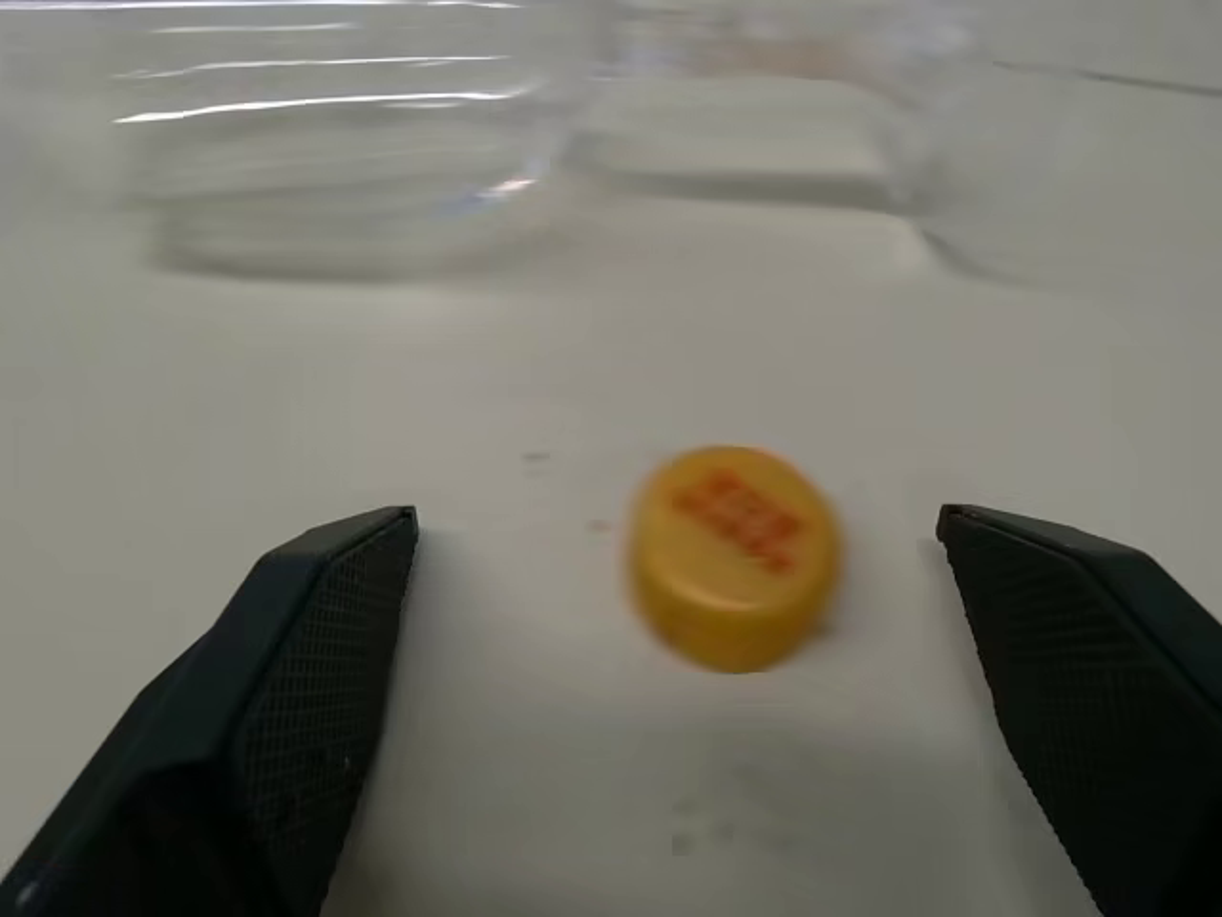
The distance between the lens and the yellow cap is 9 cm.
